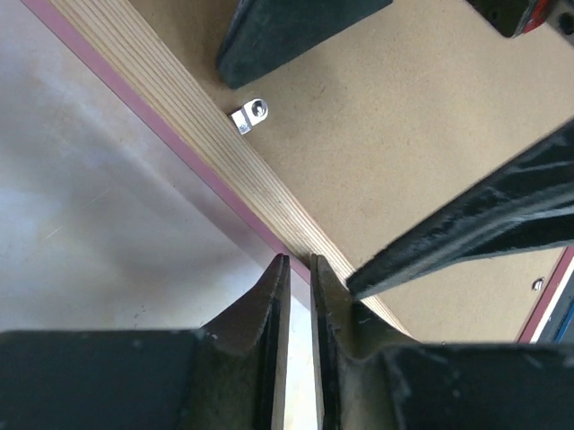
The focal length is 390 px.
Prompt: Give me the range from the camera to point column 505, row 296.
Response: Around 28.6 cm.

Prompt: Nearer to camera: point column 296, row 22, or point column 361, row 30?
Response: Point column 296, row 22.

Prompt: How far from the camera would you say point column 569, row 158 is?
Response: Around 6.2 cm.

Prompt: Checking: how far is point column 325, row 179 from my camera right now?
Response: Around 16.3 cm.

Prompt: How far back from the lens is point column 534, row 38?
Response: Around 22.6 cm.

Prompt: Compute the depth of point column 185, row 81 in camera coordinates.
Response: Around 11.2 cm.

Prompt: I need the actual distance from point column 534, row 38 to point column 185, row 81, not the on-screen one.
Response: Around 22.3 cm.

